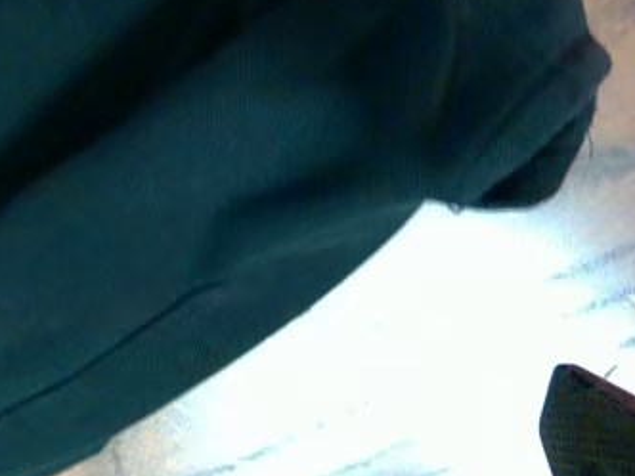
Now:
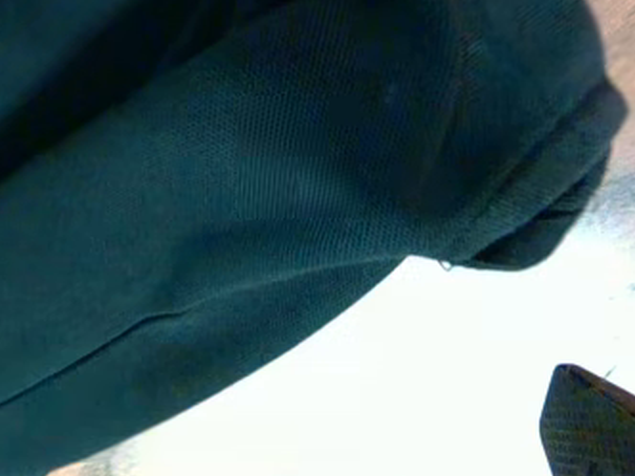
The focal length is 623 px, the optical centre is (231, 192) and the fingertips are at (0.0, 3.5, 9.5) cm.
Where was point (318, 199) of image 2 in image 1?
[339, 155]
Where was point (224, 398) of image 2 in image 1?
[256, 356]
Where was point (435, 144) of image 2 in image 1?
[437, 96]
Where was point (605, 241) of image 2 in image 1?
[580, 211]
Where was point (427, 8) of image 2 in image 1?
out of view
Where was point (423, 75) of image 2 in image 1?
[424, 35]
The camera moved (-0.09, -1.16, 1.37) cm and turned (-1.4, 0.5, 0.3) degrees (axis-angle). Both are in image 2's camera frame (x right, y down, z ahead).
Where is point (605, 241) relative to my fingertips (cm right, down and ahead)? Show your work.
Match in image 1: (580, 211)
Lens distortion: small
Corrected for the turn = (580, 211) rotated by (1.4, -0.5, -0.3) degrees = (573, 194)
Shift in y = 194 - 241 = -47 px
Pixels from centre = 194 - 192 = 2 px
Depth = (focal length * move down - pixels from centre * move ahead) / shift = (623 * (-1.16) - 2 * 1.37) / (-47) = (-722.68 - 2.74) / (-47) = -725.42 / (-47) = 15.4 cm
Right of the camera = (x - centre x) * depth / focal length = (605 - 231) * 15.4 / 623 = 9.2 cm
Down from the camera = (y - centre y) * depth / focal length = (241 - 192) * 15.4 / 623 = 1.2 cm
From the fingertips = (right, down, depth) - fingertips = (9.2, 1.2, 15.4) - (0.0, 3.5, 9.5) = (9.2, -2.3, 5.9) cm
Is that point where the fingertips would close? no
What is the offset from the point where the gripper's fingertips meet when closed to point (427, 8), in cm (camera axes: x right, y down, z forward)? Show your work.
Match in image 1: out of view, so can't triangulate
Depth by eye ≈ 13.4 cm
Right of the camera = (x - centre x) * depth / focal length = (427 - 231) * 13.4 / 623 = 4.2 cm
Down from the camera = (y - centre y) * depth / focal length = (8 - 192) * 13.4 / 623 = -4.0 cm
From the fingertips = (right, down, depth) - fingertips = (4.2, -4.0, 13.4) - (0.0, 3.5, 9.5) = (4.2, -7.5, 3.9) cm
Is that point where the fingertips would close? no
